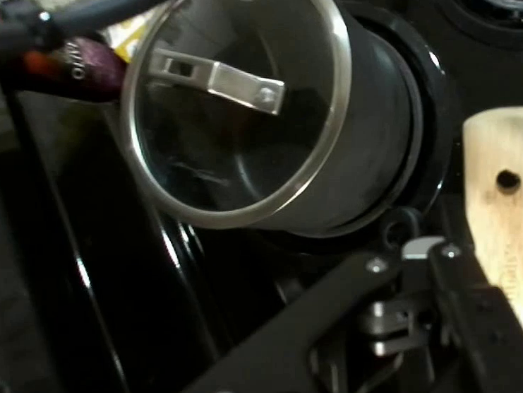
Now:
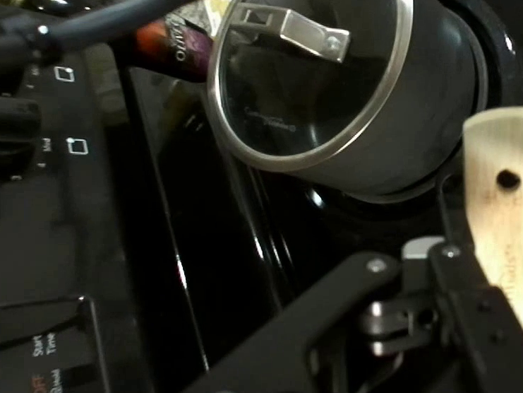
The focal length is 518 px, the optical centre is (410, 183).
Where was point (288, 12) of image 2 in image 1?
[215, 64]
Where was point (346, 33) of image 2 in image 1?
[280, 84]
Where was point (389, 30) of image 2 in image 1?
[322, 69]
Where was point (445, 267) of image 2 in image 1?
on the gripper
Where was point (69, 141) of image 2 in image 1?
out of view
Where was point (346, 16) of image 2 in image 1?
[274, 50]
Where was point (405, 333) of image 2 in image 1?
on the gripper
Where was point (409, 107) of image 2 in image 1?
[350, 157]
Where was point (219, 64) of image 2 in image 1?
[134, 105]
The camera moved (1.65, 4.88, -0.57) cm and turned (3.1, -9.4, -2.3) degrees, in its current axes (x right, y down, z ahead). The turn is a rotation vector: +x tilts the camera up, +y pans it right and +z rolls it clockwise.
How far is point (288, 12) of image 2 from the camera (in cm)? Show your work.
Match in image 1: (215, 64)
Lens distortion: small
Corrected for the turn = (215, 64) rotated by (-3.1, 9.4, 2.3) degrees = (313, 92)
Disparity in y = 92 − 12 = 80 px
Pixels from centre = 92 − 183 = -91 px
Depth = (focal length × move down − pixels from centre × move ahead) / disparity = (518 × 4.88 − (-91) × (-0.57)) / 80 = (2527.84 − 51.87) / 80 = 2475.97 / 80 = 30.9 cm
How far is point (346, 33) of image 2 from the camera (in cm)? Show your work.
Match in image 1: (280, 84)
Lens distortion: small
Corrected for the turn = (280, 84) rotated by (-3.1, 9.4, 2.3) degrees = (372, 112)
Disparity in y = 112 − 33 = 79 px
Pixels from centre = 112 − 183 = -71 px
Depth = (focal length × move down − pixels from centre × move ahead) / disparity = (518 × 4.88 − (-71) × (-0.57)) / 79 = (2527.84 − 40.47) / 79 = 2487.37 / 79 = 31.5 cm
